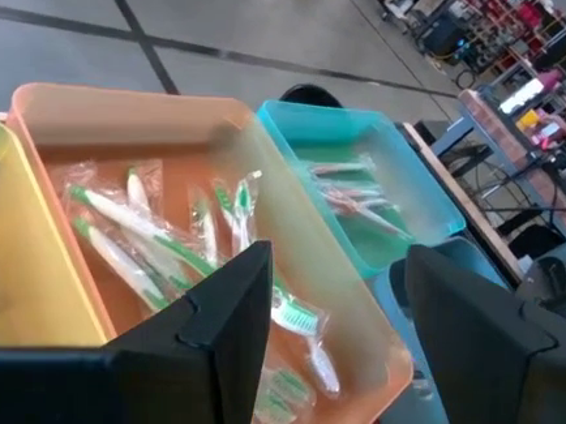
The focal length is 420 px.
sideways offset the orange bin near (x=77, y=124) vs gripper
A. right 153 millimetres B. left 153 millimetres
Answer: B
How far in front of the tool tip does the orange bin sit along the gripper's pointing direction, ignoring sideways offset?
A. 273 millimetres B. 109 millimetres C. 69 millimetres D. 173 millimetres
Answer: D
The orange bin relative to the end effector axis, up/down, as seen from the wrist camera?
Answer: Up 4 millimetres.
